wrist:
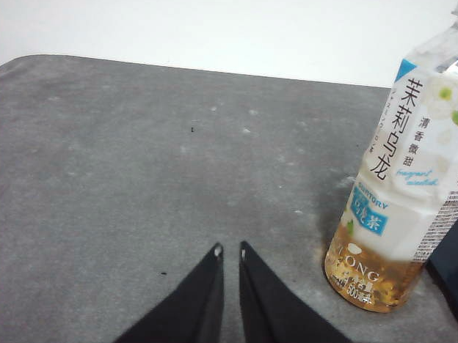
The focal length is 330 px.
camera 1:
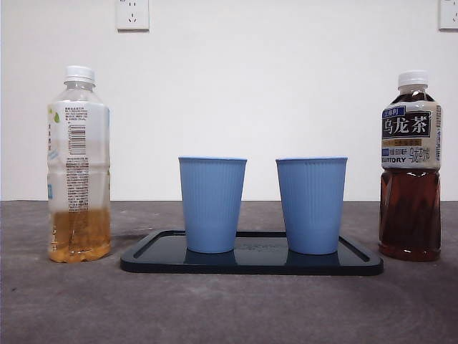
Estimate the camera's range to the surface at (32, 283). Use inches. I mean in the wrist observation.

9 in

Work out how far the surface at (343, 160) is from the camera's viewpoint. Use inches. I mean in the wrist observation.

17 in

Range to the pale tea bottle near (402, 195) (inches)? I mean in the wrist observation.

8 in

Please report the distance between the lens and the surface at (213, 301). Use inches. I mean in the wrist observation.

4 in

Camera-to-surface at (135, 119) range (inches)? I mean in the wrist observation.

18 in

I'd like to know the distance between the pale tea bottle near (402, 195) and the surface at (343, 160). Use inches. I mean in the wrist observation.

9 in

